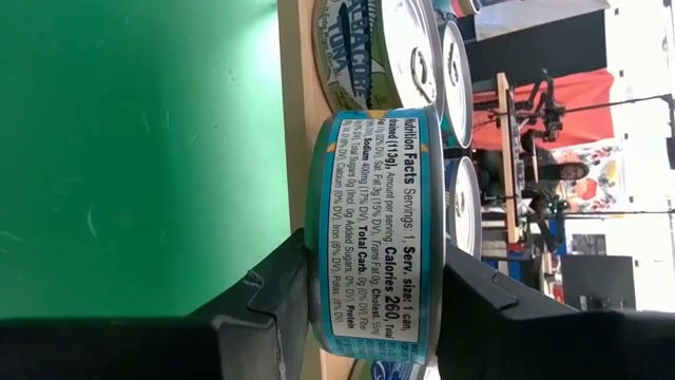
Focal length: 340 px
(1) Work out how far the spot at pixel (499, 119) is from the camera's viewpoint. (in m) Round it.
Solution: 2.7
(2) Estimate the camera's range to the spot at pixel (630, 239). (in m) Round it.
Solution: 3.6
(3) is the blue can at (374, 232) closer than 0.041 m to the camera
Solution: no
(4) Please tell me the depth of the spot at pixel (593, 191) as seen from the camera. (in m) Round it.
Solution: 3.8
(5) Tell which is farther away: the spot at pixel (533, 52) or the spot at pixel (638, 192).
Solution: spot at pixel (533, 52)
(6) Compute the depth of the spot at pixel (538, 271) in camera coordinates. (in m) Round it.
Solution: 2.6
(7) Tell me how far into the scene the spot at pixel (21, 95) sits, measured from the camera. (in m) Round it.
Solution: 0.2
